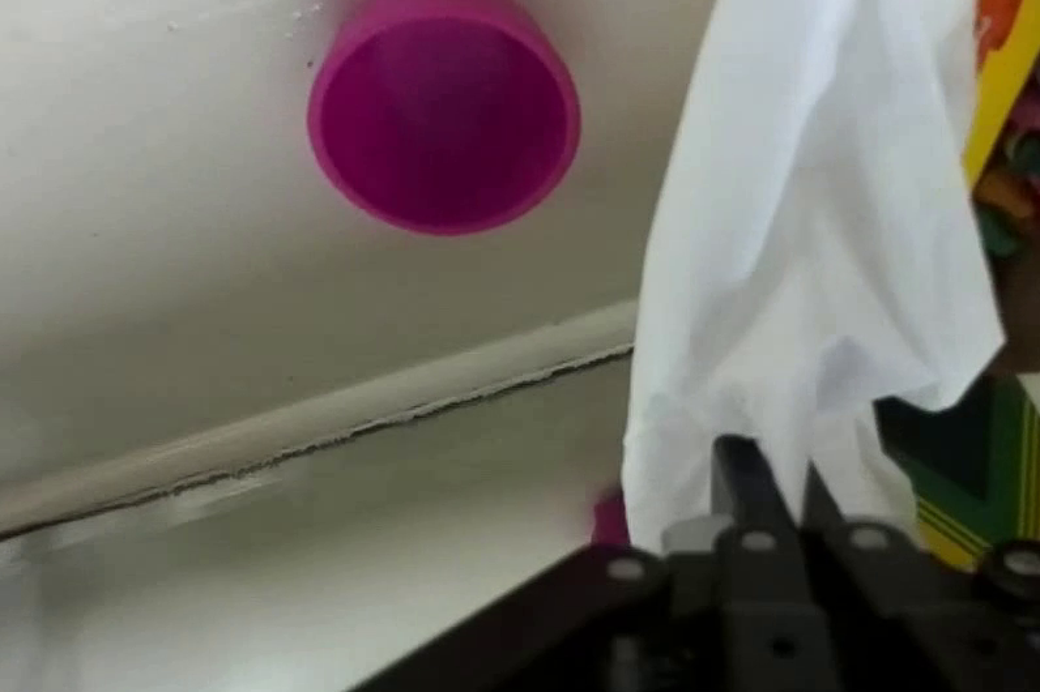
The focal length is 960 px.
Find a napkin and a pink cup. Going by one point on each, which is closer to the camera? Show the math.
Napkin: pixel (819, 158), depth ~ 14.7 cm
Pink cup: pixel (442, 103), depth ~ 23.3 cm
Comparison: 14.7 < 23.3
Closer to the camera: napkin
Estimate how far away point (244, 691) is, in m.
0.476
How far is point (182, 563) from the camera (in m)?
0.382
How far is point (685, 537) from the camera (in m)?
0.145
